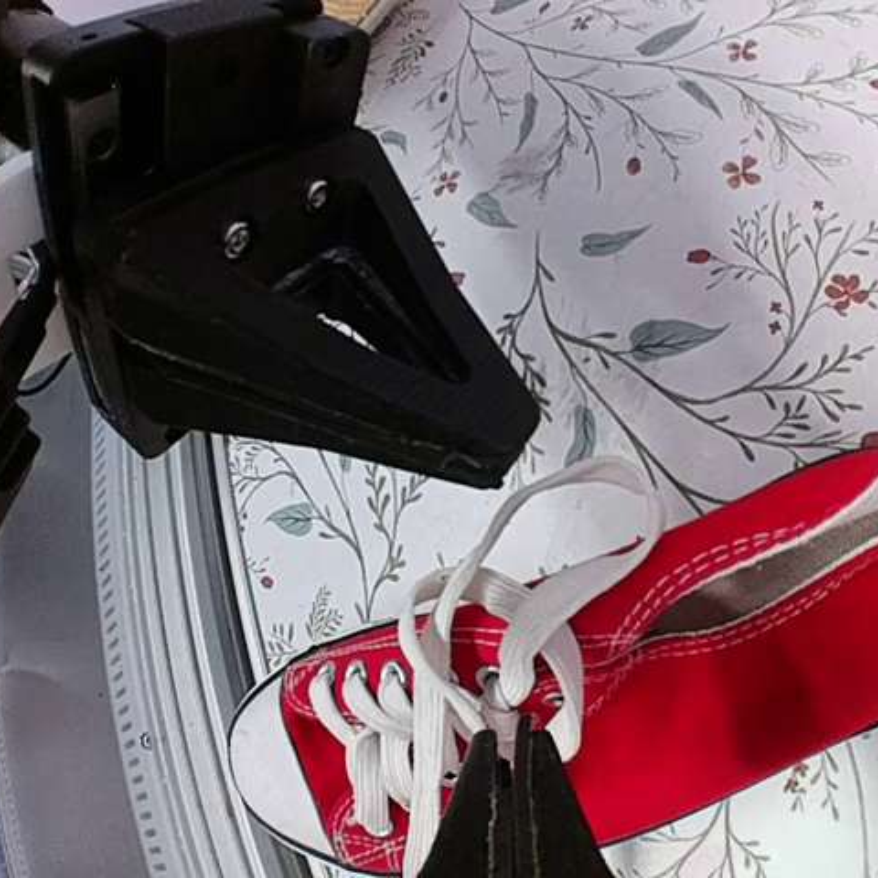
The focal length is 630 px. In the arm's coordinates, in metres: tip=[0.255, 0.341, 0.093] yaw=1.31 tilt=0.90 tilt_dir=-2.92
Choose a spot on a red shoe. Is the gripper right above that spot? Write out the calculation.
Red shoe: at (688, 663)
Spot straight below the gripper: (623, 715)
Error right in the image ≈ 0.016 m
Error up in the image ≈ 0.011 m
Image right, in the arm's axes = (cos(yaw), sin(yaw)) = (cos(1.31), sin(1.31)) = (0.258, 0.966)
Image up, in the arm's axes = (-sin(yaw), cos(yaw)) = (-0.966, 0.258)
Move = error right × image right + error up × image up = 0.016 × (0.258, 0.966) + 0.011 × (-0.966, 0.258) = (-0.006, 0.018) m
Target = tip + move = (0.255, 0.341) + (-0.006, 0.018) = (0.249, 0.359) m
Length of the move = √((-0.006)² + 0.018²) = 0.019 m
Lined up (within 0.02 m)? 0.019 < 0.02, so yes
